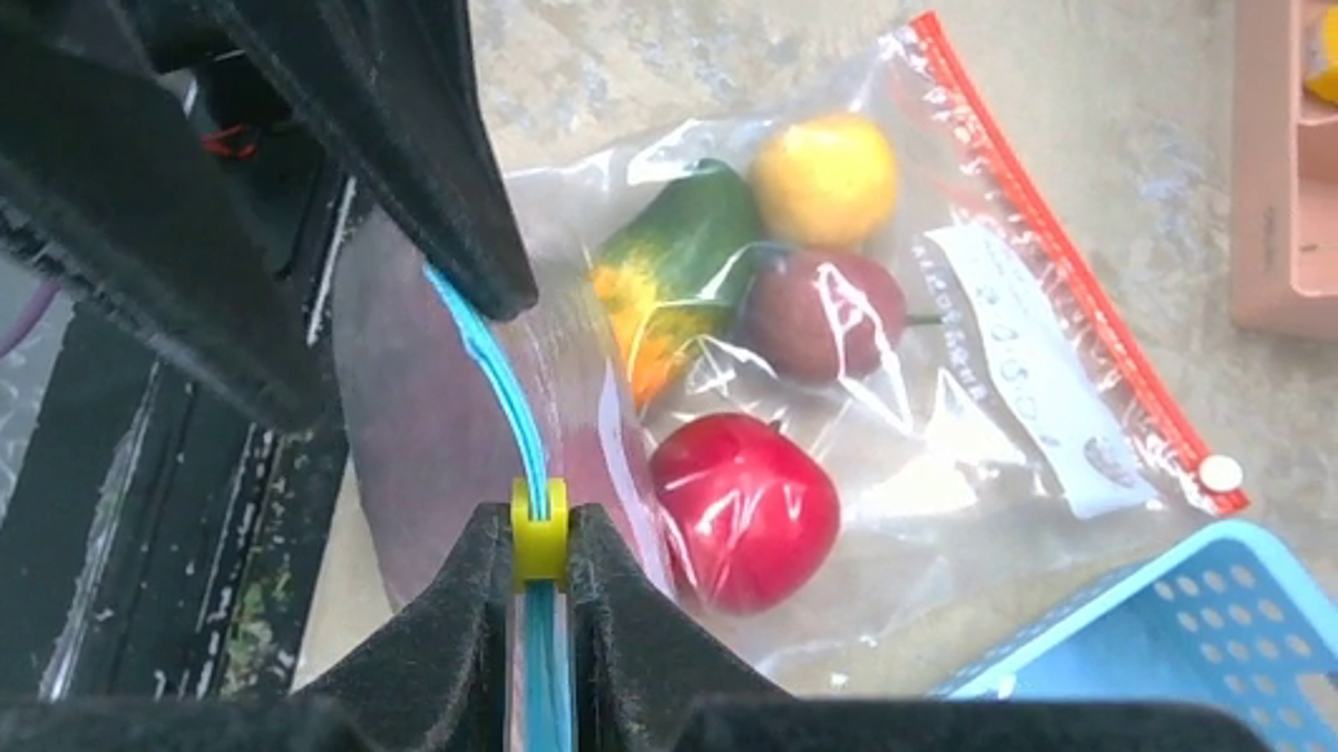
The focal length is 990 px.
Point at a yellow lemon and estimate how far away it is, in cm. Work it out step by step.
Position in the image: (826, 174)
Endpoints: (750, 181), (896, 181)
Span in the image = 896 - 750 = 146 px
True span: about 6.3 cm
Depth = focal length * true span / span in the image = 990 * 6.3 / 146 = 42.7 cm
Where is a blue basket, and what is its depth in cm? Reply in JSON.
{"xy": [1223, 622], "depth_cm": 37.7}
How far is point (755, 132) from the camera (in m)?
0.47
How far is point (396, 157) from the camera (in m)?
0.11
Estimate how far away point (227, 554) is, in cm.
44.1
